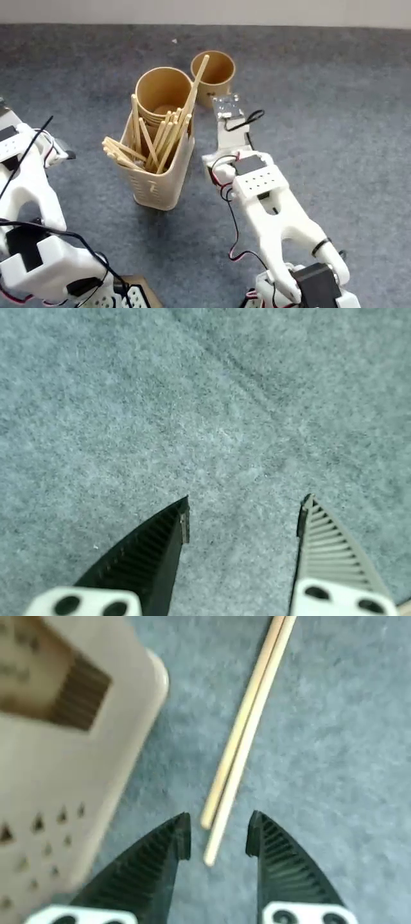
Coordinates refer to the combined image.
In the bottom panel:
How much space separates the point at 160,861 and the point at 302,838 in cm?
9.7

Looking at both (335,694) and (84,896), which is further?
(335,694)

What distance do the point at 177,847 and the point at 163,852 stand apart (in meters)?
0.01

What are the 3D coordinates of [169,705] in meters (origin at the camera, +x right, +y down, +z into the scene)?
(-0.026, -0.038, 0.170)

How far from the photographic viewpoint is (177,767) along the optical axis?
169 mm

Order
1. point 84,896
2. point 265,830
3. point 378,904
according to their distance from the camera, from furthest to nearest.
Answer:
point 378,904, point 265,830, point 84,896

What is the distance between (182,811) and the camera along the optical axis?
0.553 feet

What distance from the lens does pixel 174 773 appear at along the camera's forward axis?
6.67 inches

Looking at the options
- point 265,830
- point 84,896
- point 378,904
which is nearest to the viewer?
point 84,896

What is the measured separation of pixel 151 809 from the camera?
170 mm

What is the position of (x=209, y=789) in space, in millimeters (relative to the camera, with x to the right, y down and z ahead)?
(-2, 11, 168)

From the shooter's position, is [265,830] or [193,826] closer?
[265,830]

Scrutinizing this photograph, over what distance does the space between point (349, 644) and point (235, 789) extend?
105mm

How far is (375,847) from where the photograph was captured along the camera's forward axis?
0.534ft

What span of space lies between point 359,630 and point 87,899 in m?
0.19

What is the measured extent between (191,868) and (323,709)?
4.66 inches

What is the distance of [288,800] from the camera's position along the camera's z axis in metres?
0.17

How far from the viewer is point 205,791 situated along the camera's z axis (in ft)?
0.55

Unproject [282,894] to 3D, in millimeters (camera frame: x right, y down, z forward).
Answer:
(20, 35, 83)

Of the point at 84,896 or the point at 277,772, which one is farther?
the point at 277,772

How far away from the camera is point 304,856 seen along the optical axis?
97 mm

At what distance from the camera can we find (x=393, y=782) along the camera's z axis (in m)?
0.16
